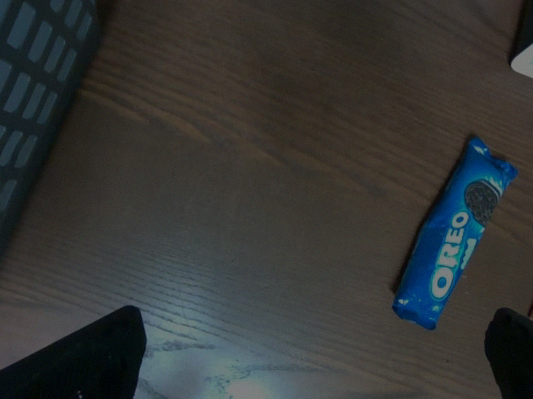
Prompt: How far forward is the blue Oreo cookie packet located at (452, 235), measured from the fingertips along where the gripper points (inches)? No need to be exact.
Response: 9

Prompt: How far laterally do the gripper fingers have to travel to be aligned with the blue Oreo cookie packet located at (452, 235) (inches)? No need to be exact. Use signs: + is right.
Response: 5

